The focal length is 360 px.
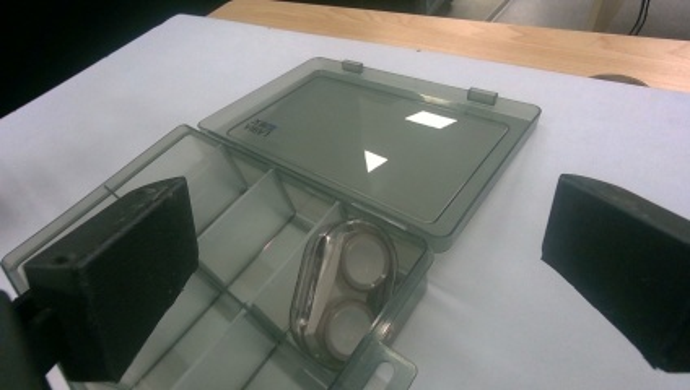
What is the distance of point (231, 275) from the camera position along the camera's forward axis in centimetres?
20.1

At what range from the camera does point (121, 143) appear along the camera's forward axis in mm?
326

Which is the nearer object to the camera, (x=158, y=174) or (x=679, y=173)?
(x=679, y=173)

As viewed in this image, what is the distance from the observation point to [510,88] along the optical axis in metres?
0.264

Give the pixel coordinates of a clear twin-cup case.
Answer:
(342, 296)

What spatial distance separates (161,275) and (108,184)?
0.186 m

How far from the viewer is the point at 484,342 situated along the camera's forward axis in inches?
6.22

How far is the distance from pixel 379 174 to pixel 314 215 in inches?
2.03

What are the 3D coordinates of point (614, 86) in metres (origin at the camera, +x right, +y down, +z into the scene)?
(0.186, -0.074, 0.241)

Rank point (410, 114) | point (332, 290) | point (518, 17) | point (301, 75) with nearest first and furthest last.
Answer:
point (332, 290)
point (410, 114)
point (301, 75)
point (518, 17)

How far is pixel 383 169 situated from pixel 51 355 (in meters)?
0.198

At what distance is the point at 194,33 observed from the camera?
0.459 metres

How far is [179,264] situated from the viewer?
0.077m

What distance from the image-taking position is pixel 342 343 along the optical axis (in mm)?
135

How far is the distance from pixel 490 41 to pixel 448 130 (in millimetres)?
163

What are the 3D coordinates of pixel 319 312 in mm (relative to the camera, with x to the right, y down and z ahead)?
(-10, 47, 140)

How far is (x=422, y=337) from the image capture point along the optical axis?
16.5 centimetres

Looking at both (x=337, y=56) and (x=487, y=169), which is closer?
(x=487, y=169)
